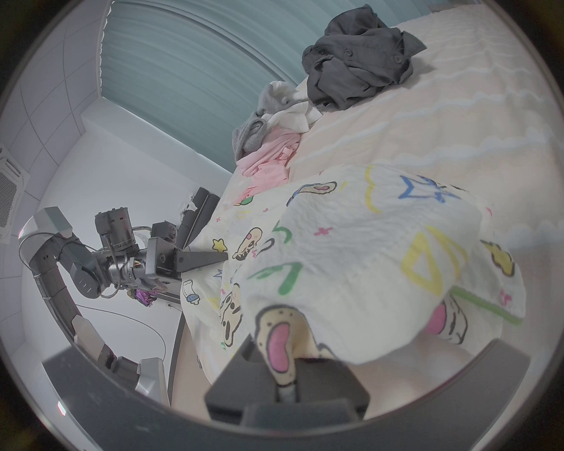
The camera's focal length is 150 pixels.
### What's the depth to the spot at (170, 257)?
17 cm

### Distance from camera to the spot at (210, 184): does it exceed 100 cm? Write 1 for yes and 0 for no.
1

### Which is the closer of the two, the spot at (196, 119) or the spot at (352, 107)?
The spot at (352, 107)

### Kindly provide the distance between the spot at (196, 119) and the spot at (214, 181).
92 cm

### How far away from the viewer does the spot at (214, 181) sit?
213 cm

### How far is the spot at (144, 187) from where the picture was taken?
153 cm

